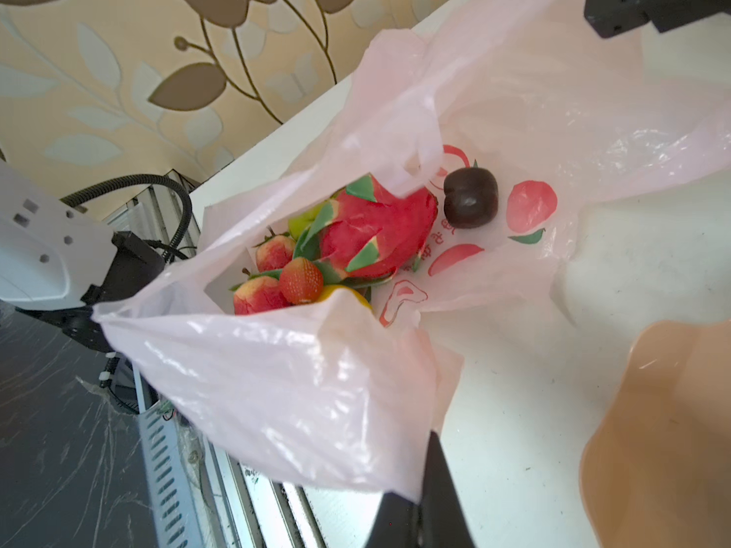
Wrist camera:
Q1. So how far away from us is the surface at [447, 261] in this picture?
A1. 34.6 centimeters

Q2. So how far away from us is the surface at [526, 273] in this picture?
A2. 31.0 centimeters

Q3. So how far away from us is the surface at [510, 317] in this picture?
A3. 29.9 centimeters

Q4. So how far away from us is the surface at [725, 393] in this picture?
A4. 21.0 centimeters

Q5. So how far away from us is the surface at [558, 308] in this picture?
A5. 28.5 centimeters

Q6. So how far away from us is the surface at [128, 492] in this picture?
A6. 37.5 centimeters

